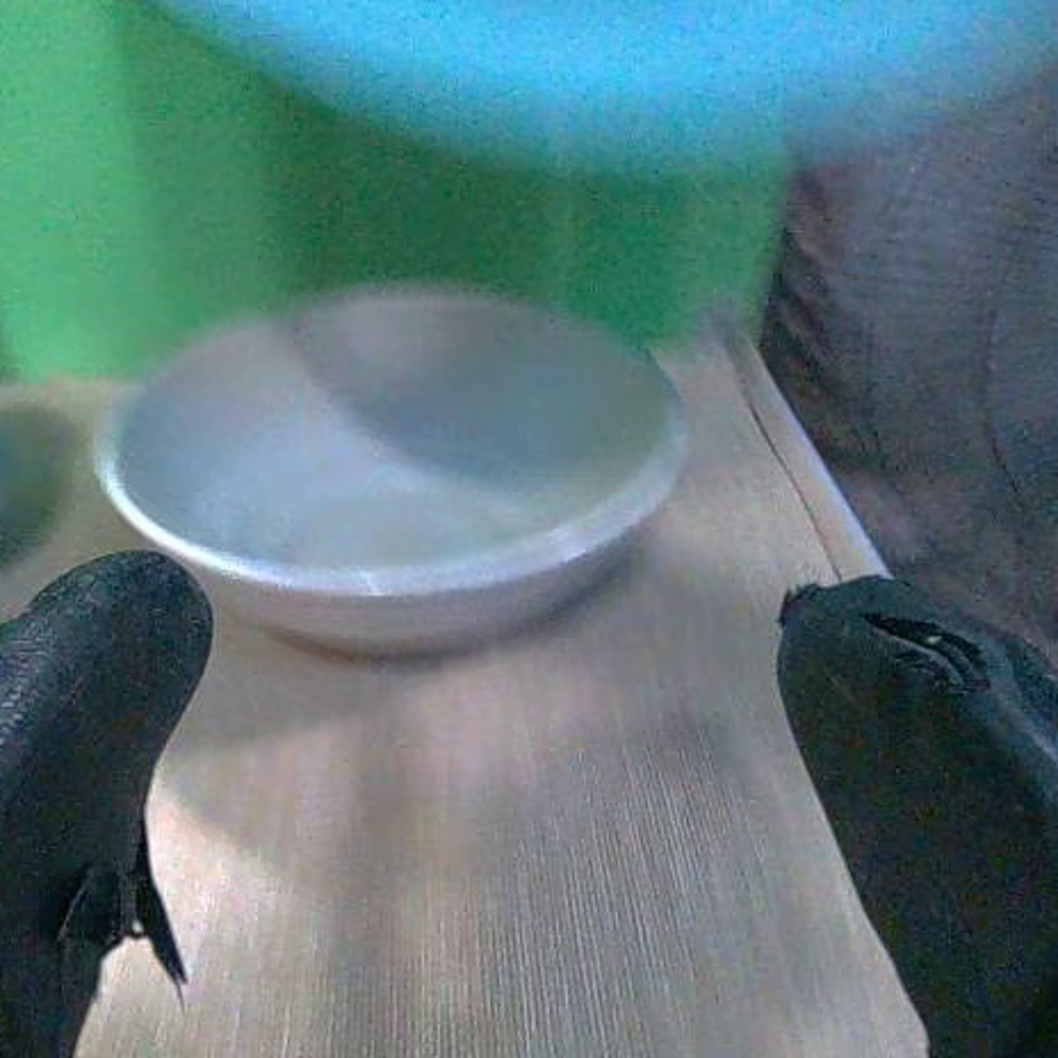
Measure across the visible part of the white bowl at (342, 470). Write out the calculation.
Physical size ≈ 15.4 cm
Endpoints: (99, 470), (680, 470)
Apparent size = 680 - 99 = 581 px
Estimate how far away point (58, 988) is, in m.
0.07
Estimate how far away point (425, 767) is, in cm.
23.3
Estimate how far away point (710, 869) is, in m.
0.20
